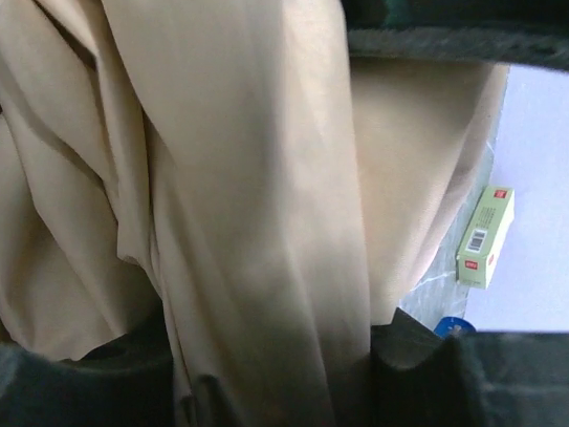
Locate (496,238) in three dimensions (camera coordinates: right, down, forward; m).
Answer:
(0.230, 0.027, 0.479)

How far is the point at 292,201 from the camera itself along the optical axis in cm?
7.1

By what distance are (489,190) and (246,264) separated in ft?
1.696

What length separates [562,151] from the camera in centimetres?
50.3

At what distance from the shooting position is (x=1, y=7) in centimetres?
8.6

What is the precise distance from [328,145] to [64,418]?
4.8cm

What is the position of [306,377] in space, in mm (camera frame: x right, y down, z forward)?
(4, 27, 76)

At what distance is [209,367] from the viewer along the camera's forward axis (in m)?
0.082

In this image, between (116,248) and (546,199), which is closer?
(116,248)

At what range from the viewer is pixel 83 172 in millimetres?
99

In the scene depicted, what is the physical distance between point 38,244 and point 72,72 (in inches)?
1.48

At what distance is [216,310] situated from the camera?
3.12 inches

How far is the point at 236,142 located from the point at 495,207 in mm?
502

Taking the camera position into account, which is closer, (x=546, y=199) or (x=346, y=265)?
(x=346, y=265)

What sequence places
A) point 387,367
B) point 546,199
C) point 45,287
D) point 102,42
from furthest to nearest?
point 546,199
point 45,287
point 102,42
point 387,367

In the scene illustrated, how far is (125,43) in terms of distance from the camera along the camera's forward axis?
0.073 m

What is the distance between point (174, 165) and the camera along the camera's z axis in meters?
0.077

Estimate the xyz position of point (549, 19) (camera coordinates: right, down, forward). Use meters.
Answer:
(0.029, -0.021, 0.048)

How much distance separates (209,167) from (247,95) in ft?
0.042

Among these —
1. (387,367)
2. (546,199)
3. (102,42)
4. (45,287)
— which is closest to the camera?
(387,367)

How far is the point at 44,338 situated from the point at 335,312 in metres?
0.070

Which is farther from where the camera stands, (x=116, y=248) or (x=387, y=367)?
(x=116, y=248)

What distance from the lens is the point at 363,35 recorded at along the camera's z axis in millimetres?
62
